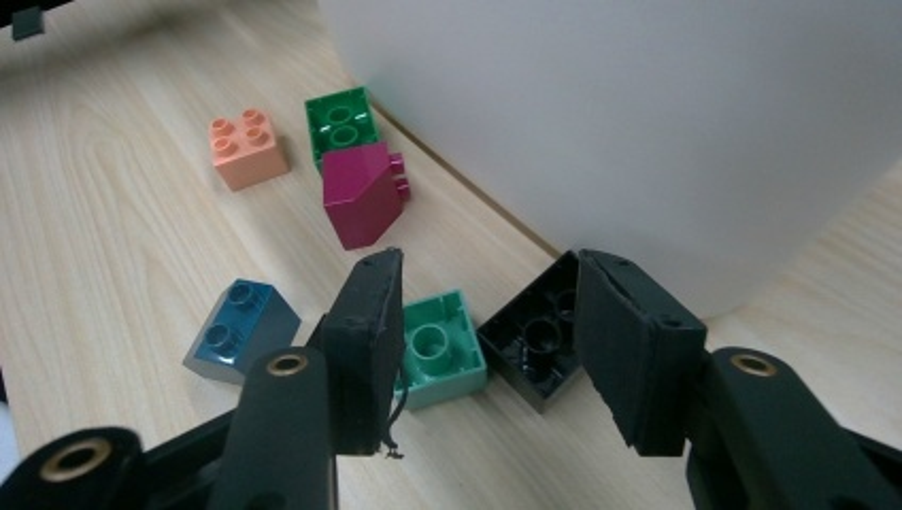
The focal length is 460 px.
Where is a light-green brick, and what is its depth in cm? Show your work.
Location: (439, 349)
Edge pixels: (419, 300), (449, 397)
Size in pixels = sqrt((449 - 419)**2 + (397 - 300)**2) = 102 px
True size ~ 3.5 cm
Distance from the camera = focal length * true size / size in pixels = 460 * 3.5 / 102 = 15.8 cm
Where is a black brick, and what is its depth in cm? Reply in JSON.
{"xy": [532, 341], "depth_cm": 15.7}
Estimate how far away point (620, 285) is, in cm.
8.3
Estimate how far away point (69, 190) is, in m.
0.249
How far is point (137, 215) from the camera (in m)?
0.234
